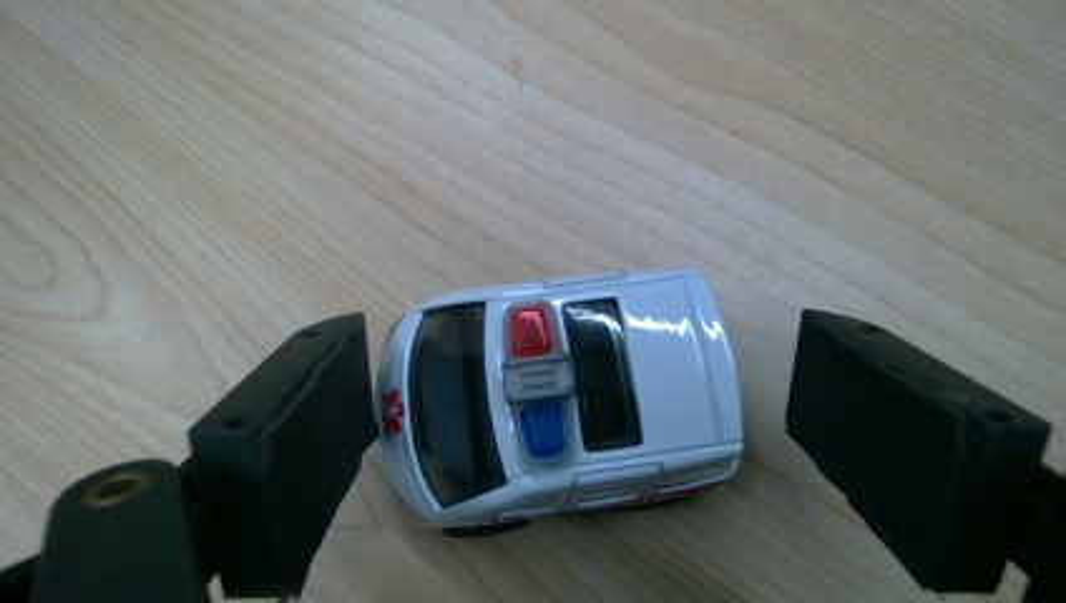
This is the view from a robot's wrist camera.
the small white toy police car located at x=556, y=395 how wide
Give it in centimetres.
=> 3.5 centimeters
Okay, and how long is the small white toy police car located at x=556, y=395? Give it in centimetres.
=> 5.4 centimeters
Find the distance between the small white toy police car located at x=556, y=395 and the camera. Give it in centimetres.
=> 7.1 centimeters
